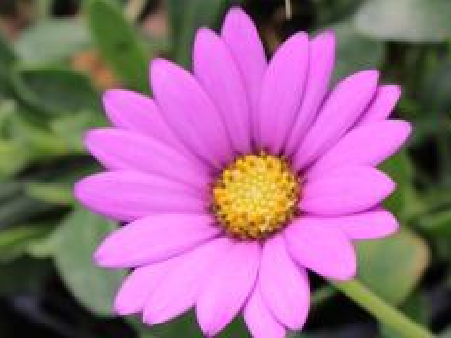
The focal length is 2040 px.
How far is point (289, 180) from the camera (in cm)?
32.8
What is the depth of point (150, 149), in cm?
31.6
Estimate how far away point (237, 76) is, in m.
0.320
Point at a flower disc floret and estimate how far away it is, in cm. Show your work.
Pixel: (256, 196)
Edges: (221, 228), (289, 165)
Size in the image = √((289 − 221)² + (228 − 165)²) = 93 px
True size ≈ 1.5 cm
Depth = focal length × true size / size in the image = 2040 × 1.5 / 93 = 32.9 cm
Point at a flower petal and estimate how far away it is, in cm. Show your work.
Pixel: (246, 58)
Edges: (237, 8), (258, 138)
Size in the image = √((258 − 237)² + (138 − 8)²) = 132 px
True size ≈ 2.0 cm
Depth = focal length × true size / size in the image = 2040 × 2.0 / 132 = 30.9 cm
